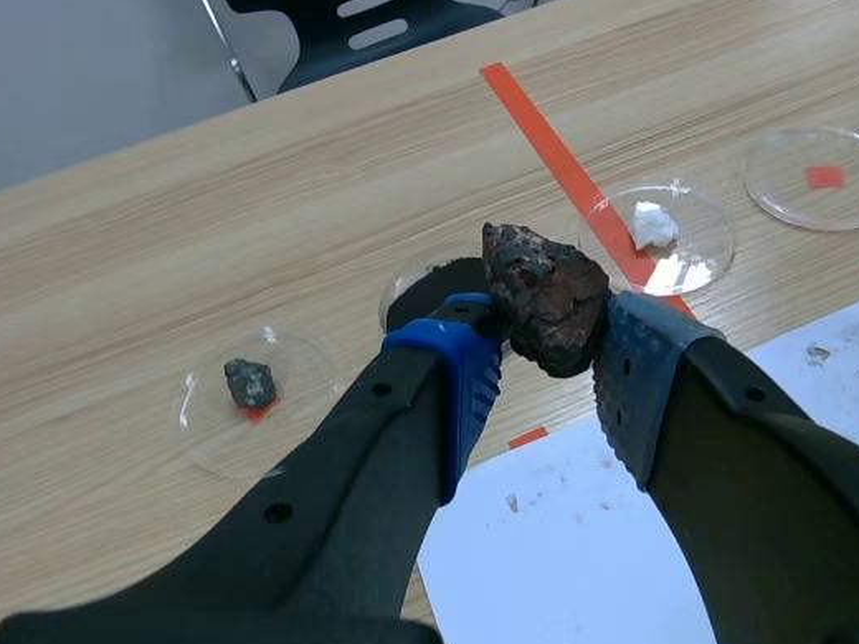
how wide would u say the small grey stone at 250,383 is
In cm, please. 2.3 centimeters.
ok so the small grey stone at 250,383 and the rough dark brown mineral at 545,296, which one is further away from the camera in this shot The small grey stone.
